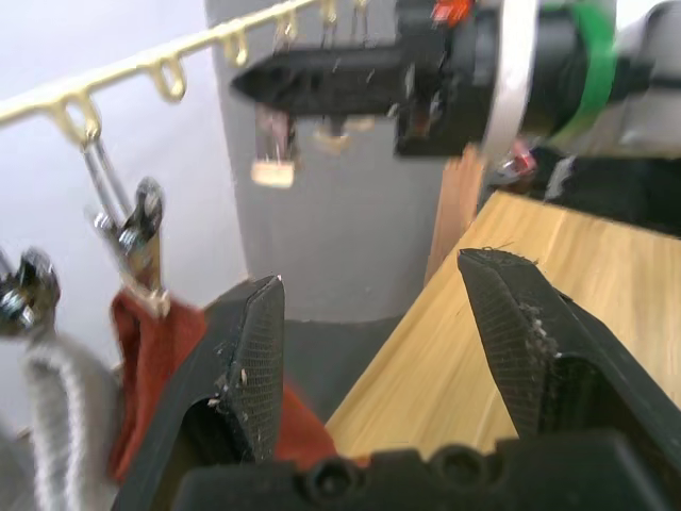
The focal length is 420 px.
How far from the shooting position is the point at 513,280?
0.08 metres

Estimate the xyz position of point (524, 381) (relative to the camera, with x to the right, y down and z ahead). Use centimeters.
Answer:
(3.1, 2.2, 7.3)

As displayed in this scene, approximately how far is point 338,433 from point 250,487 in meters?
0.26

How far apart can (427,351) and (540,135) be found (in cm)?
23.2

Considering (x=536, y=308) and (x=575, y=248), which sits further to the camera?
(x=575, y=248)

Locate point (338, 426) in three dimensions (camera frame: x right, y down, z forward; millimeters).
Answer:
(-6, 127, 305)

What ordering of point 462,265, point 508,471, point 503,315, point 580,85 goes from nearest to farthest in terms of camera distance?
point 508,471
point 503,315
point 462,265
point 580,85

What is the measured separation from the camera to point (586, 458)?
0.173ft

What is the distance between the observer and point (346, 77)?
0.15 m

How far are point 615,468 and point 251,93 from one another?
0.514 ft

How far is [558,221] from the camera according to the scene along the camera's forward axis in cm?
52.8

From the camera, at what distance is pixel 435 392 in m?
0.33

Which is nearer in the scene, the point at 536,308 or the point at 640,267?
the point at 536,308

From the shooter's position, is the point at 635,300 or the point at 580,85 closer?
the point at 580,85

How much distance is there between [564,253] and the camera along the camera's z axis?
18.68 inches

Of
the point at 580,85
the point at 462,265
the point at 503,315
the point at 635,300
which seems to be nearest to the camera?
the point at 503,315

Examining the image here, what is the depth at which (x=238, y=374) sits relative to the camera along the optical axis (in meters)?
0.07

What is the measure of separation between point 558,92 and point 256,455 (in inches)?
6.01

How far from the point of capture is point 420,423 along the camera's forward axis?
313 mm

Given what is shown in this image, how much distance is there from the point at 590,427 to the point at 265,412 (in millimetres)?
55

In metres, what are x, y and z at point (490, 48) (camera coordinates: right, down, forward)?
(0.050, -0.070, 0.146)

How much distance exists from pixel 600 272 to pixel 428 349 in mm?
229

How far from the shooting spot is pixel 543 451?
2.13 inches
